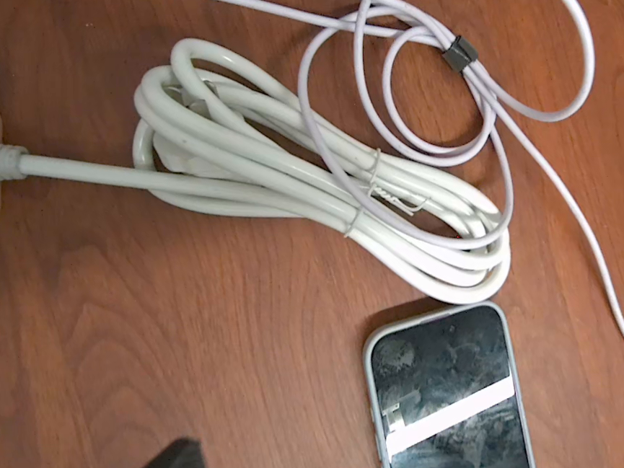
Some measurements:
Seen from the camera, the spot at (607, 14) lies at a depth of 248 millimeters.
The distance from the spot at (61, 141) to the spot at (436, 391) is 196 millimeters.
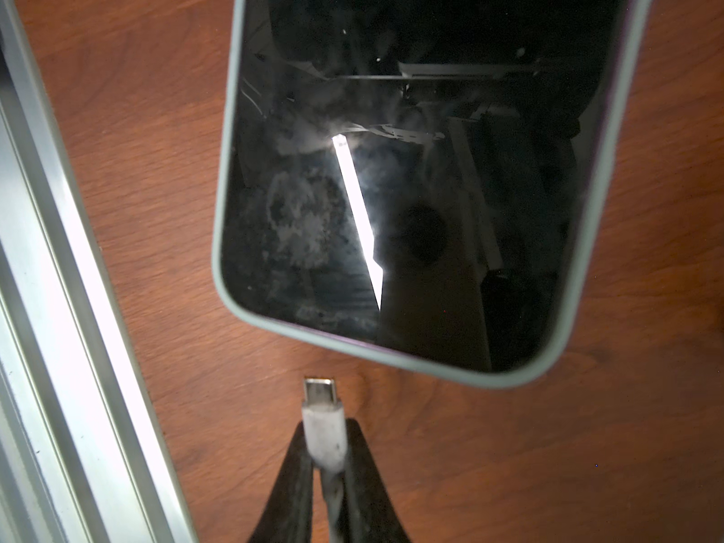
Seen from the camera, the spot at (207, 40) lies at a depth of 125 millimeters.
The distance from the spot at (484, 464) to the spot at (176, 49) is 224 millimeters.
